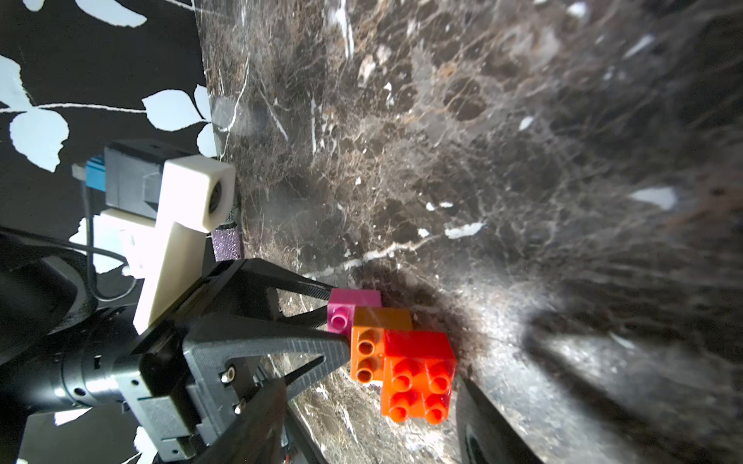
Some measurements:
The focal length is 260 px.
How far should the end effector advance along its axis to be level with the pink brick near (354,300)?
(1) 5.9 cm
(2) 3.0 cm
=> (1) 5.9 cm
How far are the fingers' ends from the orange-red brick near (417,373)?
(1) 2.9 cm
(2) 4.4 cm
=> (1) 2.9 cm
Sideways, where's the pink brick near (354,300) compared to the fingertips?
=> Left by 0.9 cm.
